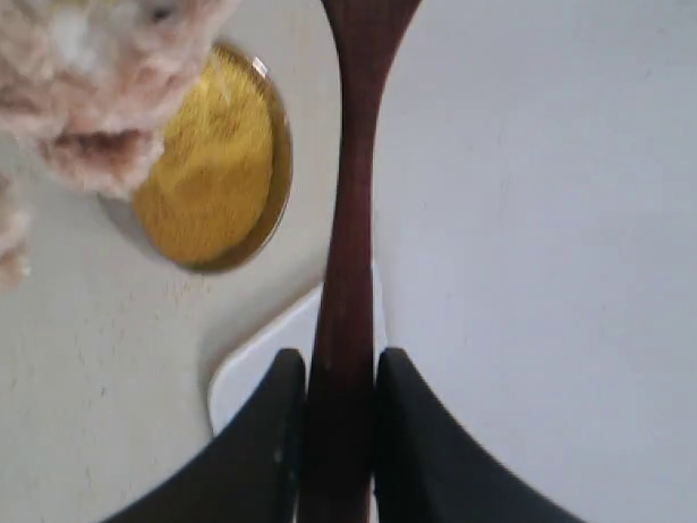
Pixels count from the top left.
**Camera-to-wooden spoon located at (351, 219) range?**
Around 4.4 inches

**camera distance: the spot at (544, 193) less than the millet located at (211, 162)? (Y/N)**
N

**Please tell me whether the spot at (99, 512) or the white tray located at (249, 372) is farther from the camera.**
The white tray located at (249, 372)

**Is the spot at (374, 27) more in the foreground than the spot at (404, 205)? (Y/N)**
Y

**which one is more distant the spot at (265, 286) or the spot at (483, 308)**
The spot at (483, 308)

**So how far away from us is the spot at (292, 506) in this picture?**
Around 3.6 inches

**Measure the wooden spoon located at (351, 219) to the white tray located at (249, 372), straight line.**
Around 15.9 inches

